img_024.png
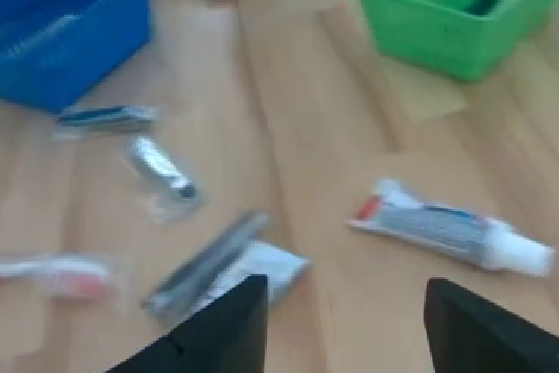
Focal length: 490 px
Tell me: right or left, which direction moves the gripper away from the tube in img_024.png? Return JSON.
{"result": "left"}
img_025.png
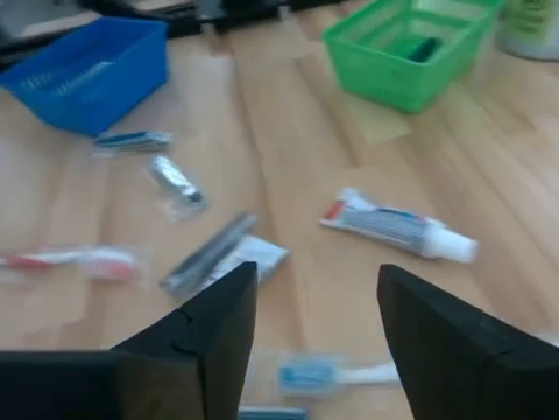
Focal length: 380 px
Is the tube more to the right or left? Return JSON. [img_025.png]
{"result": "right"}
